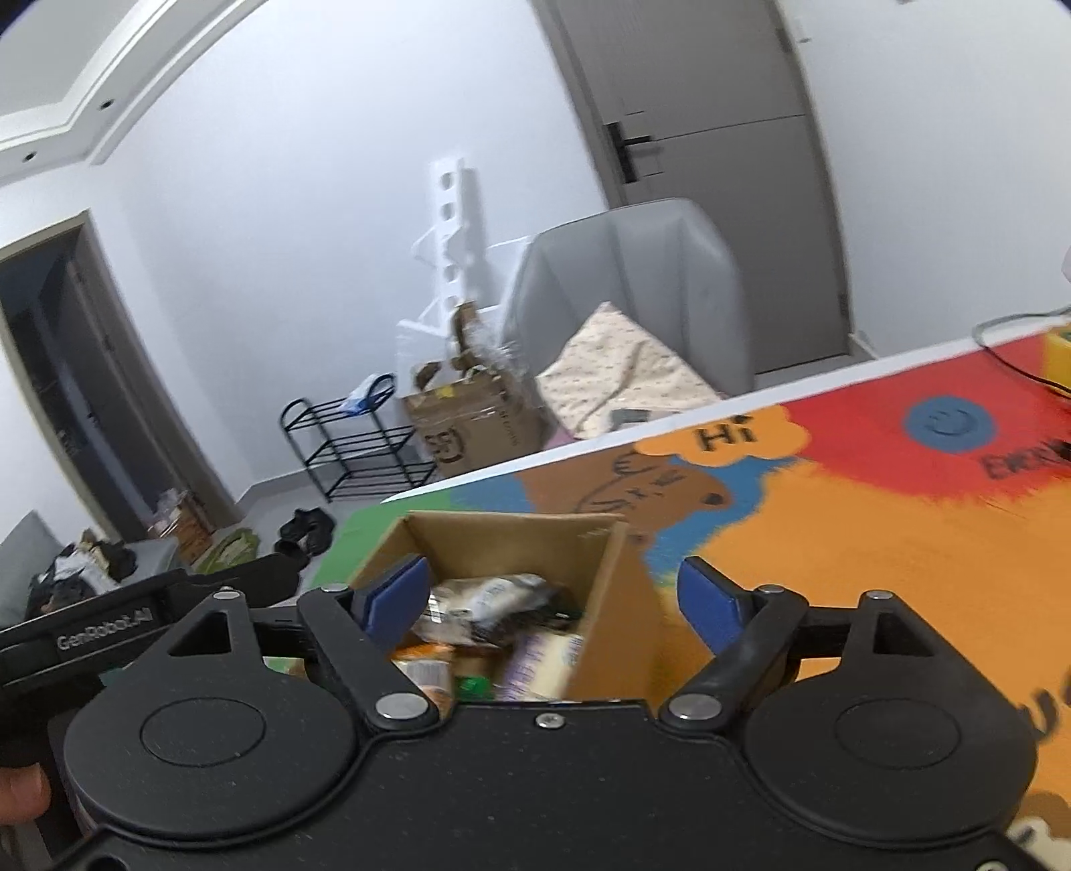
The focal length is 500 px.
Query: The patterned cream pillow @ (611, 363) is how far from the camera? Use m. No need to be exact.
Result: 1.00 m
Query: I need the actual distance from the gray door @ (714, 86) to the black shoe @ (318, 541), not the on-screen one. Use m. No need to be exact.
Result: 2.40 m
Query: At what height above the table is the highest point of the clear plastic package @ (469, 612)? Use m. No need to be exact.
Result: 0.08 m
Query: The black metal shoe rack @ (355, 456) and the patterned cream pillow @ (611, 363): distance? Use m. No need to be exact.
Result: 1.78 m
